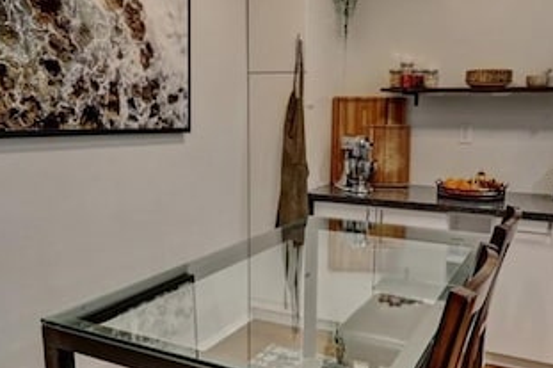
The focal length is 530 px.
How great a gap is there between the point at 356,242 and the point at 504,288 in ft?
3.50

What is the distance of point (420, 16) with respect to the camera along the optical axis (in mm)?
3372

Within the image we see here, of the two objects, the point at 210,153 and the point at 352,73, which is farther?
the point at 352,73

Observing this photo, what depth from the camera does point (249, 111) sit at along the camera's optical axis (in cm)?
333

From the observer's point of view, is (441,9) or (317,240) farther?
(441,9)

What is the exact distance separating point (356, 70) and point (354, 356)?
2.73 meters

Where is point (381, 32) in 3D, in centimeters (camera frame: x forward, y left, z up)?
(350, -70, 98)

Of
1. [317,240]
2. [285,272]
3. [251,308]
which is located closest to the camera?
[251,308]

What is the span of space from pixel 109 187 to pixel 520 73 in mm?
2416

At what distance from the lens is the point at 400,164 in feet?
11.0

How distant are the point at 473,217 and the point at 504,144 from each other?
0.70 metres

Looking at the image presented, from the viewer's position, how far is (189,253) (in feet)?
9.43

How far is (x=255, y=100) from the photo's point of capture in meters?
3.30

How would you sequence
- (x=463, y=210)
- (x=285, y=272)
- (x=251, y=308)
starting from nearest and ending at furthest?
1. (x=251, y=308)
2. (x=285, y=272)
3. (x=463, y=210)

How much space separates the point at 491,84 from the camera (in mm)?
2974

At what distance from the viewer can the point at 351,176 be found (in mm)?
3283

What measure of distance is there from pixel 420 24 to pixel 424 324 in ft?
8.24

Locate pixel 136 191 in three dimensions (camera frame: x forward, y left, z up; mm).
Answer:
(2487, 646, -39)

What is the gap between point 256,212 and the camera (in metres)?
3.36

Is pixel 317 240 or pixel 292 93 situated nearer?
pixel 317 240

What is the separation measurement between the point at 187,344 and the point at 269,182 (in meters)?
2.21

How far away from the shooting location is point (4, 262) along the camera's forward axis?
192cm

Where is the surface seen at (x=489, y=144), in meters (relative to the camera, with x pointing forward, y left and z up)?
(3.22, -1.33, 0.24)
